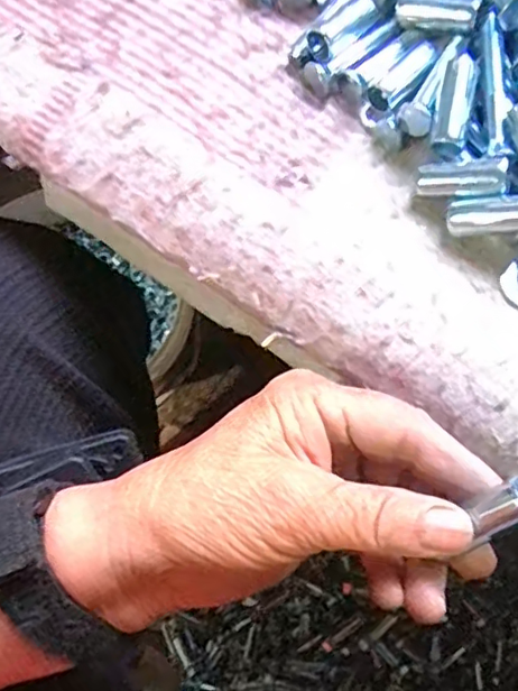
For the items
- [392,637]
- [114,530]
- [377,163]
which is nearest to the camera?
[114,530]

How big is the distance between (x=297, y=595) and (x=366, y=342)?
0.42m

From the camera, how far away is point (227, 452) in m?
0.20

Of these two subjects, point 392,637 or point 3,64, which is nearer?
point 3,64

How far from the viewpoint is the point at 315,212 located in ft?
0.82

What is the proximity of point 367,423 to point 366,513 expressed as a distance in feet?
0.10

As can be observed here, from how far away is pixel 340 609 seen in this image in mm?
572

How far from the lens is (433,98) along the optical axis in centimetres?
24.9

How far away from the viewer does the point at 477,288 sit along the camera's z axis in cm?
24.5

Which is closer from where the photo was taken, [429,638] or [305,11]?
[305,11]

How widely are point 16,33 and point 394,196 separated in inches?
6.50

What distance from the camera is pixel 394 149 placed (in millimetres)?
261

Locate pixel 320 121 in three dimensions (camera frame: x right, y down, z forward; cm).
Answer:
(2.6, -9.1, 26.8)

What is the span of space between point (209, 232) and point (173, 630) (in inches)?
20.68

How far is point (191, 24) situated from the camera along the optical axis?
0.901ft

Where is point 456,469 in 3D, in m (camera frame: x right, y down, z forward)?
(0.064, 0.040, 0.199)

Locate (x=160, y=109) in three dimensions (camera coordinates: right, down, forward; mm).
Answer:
(-38, -92, 260)

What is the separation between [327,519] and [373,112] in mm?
171

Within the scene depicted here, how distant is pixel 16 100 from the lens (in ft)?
0.86

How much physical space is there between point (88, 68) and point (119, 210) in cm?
5.8

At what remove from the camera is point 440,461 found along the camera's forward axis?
0.20m

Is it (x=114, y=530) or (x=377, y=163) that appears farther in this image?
(x=377, y=163)

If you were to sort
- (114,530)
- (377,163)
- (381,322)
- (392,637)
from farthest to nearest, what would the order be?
(392,637) > (377,163) > (381,322) > (114,530)
